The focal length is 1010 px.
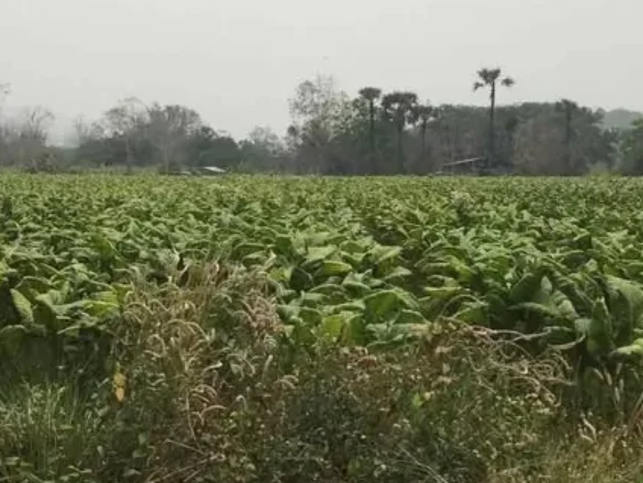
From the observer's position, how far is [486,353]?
4495 millimetres

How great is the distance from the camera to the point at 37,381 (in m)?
5.19

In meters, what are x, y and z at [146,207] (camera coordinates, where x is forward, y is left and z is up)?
(14.38, 2.51, 0.48)

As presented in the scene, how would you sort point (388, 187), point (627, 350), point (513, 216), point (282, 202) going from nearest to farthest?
point (627, 350) < point (513, 216) < point (282, 202) < point (388, 187)

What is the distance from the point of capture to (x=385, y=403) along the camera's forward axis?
4091 millimetres

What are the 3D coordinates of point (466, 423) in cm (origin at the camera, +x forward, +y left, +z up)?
(414, -60, -75)

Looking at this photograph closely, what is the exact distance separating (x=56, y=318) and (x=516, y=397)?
2494 mm

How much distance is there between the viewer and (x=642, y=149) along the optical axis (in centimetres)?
7432

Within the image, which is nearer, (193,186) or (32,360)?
(32,360)

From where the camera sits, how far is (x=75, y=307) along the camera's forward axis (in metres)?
5.44

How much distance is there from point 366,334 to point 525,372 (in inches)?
35.6

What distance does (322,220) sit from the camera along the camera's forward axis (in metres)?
11.5

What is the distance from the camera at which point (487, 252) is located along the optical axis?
24.0 feet

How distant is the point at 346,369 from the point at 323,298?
1.61m

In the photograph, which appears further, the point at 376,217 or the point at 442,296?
the point at 376,217

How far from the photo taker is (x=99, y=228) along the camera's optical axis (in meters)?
9.41

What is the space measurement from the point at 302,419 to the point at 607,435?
1503 millimetres

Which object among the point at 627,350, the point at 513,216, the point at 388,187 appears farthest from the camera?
the point at 388,187

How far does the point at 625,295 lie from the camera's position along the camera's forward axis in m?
5.56

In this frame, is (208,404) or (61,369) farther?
(61,369)

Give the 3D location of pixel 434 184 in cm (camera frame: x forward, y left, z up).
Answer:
(3721, -415, 206)

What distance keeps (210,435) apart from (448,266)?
11.3 feet

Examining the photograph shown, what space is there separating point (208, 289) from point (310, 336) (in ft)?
1.88
